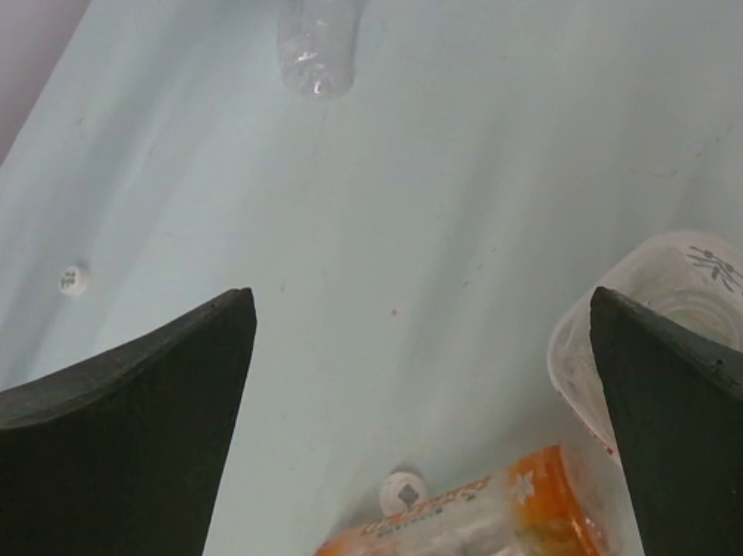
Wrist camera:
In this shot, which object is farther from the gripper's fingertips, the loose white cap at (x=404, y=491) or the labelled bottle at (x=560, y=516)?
The loose white cap.
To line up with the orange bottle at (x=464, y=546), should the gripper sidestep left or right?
Right.
